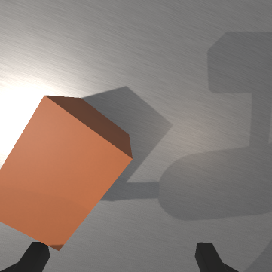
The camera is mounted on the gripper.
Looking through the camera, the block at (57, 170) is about 90 millimeters away.
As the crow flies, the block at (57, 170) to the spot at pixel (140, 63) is 106 millimeters.
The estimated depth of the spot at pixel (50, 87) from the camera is 153 millimeters.
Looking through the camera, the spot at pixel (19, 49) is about 147 millimeters away.
